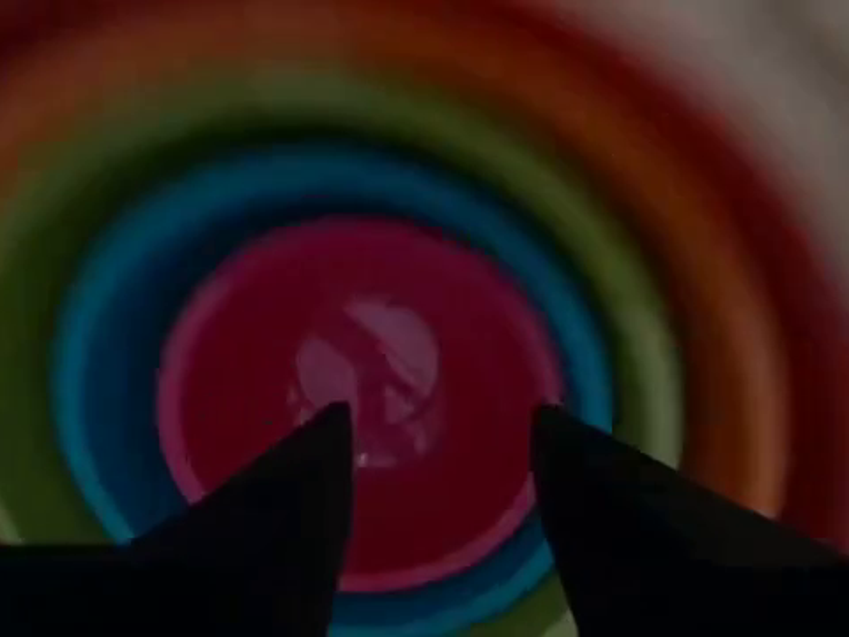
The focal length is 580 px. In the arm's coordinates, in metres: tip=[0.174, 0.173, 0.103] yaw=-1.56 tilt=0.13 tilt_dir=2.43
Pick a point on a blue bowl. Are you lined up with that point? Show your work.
Blue bowl: at (135, 292)
Where the gripper would land: (444, 234)
Error right in the image ~ -0.089 m
Error up in the image ~ -0.001 m
Image right, in the arm's axes = (cos(yaw), sin(yaw)) = (cos(-1.56), sin(-1.56)) = (0.011, -1.000)
Image up, in the arm's axes = (-sin(yaw), cos(yaw)) = (1.000, 0.011)
Move = error right * image right + error up * image up = -0.089 * (0.011, -1.000) + (-0.001) * (1.000, 0.011) = (-0.002, 0.089) m
Target = tip + move = (0.174, 0.173) + (-0.002, 0.089) = (0.172, 0.262) m
Distance to move = sqrt((-0.002)**2 + 0.089**2) = 0.089 m
Lined up (within 0.02 m)? 0.089 >= 0.02, so no
